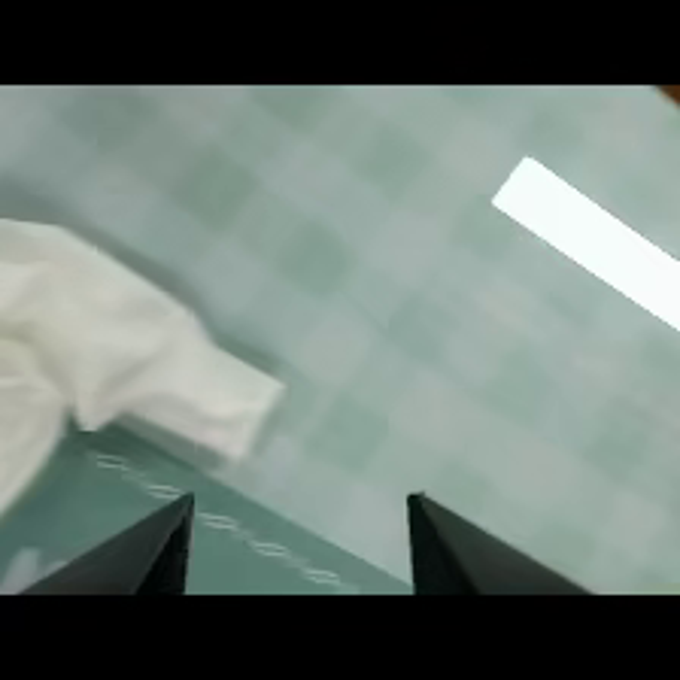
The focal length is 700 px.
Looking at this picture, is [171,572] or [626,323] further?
[626,323]

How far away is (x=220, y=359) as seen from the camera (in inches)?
15.73

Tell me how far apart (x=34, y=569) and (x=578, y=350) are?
35.0 centimetres

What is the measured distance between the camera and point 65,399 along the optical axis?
0.37m

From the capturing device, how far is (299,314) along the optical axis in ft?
1.35

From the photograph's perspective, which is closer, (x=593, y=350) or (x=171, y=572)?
(x=171, y=572)

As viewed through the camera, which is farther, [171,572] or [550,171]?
[550,171]

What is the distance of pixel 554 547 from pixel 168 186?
320 mm

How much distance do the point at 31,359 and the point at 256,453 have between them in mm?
133

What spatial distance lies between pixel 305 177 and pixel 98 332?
0.510 feet

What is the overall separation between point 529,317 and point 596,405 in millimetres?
72

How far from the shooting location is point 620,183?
1.531 feet

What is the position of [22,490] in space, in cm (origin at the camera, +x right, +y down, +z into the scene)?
(-14.3, 5.9, 36.6)

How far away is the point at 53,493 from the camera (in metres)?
0.37

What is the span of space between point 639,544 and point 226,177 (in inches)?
13.59

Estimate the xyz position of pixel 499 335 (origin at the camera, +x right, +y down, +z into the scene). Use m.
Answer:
(0.129, -0.027, 0.439)

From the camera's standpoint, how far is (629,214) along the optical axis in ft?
1.53

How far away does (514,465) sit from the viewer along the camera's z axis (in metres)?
0.43

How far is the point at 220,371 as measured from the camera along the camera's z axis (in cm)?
39.9

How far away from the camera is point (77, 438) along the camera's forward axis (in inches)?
14.90

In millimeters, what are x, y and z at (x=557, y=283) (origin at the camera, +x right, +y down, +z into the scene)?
(170, -61, 451)
